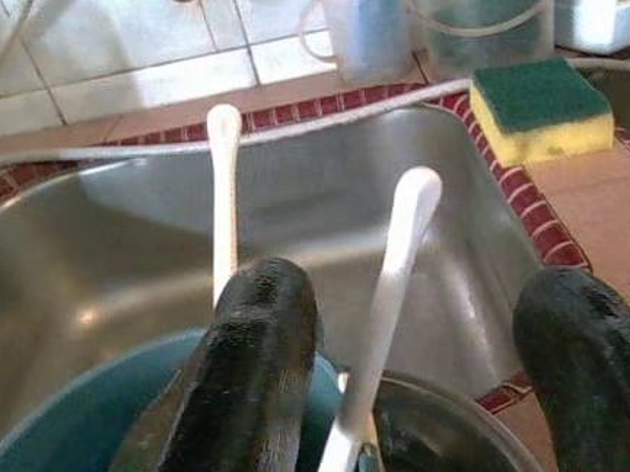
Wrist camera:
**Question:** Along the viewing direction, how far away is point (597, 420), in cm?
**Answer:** 7

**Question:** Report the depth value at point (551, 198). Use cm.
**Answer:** 32

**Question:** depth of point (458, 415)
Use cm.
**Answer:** 18

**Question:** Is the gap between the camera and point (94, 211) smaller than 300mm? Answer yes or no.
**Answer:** no

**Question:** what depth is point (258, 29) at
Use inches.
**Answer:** 21

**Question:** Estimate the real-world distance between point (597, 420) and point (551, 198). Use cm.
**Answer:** 27

